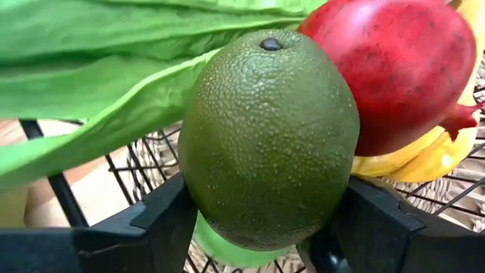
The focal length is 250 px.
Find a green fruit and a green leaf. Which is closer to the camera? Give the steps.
Green fruit: at (268, 136), depth ≈ 6.6 cm
Green leaf: at (147, 109), depth ≈ 9.6 cm
Comparison: 6.6 < 9.6
Closer to the camera: green fruit
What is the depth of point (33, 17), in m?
0.09
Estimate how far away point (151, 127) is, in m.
0.10
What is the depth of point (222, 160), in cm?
7.0
